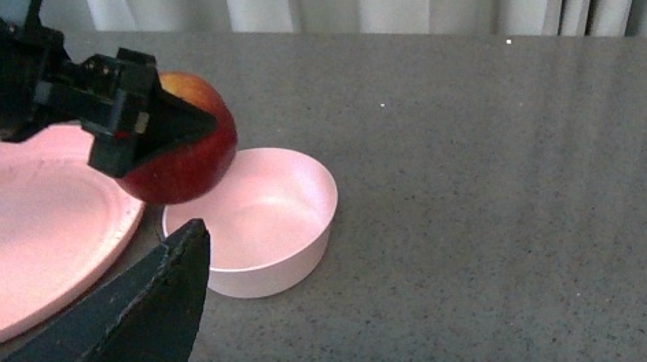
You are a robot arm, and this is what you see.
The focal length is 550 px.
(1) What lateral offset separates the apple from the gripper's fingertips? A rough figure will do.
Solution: 14 cm left
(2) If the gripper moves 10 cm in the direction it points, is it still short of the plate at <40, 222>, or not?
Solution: yes
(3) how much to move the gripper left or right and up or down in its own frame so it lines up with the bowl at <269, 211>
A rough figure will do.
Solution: 11 cm left / 22 cm down
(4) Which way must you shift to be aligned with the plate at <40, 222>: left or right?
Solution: left
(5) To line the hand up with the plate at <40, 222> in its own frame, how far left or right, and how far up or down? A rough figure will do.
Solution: 29 cm left / 22 cm down
